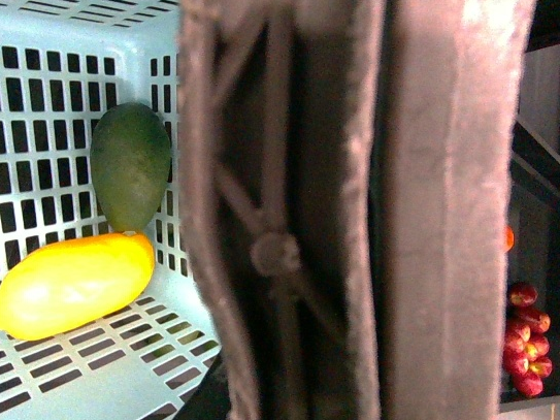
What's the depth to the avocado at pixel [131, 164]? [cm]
The avocado at pixel [131, 164] sits about 26 cm away.
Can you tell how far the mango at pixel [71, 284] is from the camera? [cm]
Roughly 26 cm from the viewpoint.
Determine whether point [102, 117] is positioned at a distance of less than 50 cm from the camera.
Yes
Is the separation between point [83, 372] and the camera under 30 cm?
Yes
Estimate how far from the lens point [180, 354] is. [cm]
27 cm, roughly.
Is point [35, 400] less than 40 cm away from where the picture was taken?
Yes
